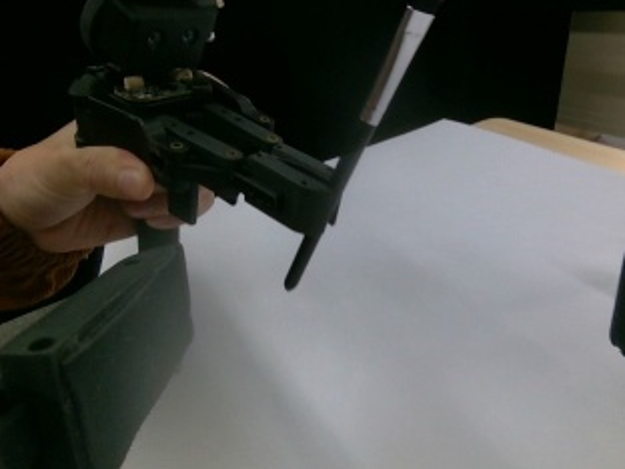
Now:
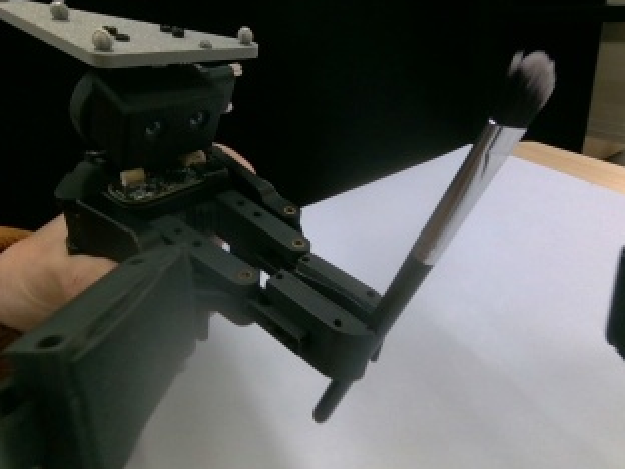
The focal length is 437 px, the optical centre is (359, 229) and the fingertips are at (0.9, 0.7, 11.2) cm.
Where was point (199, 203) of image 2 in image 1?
[188, 111]
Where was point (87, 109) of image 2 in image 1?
[96, 20]
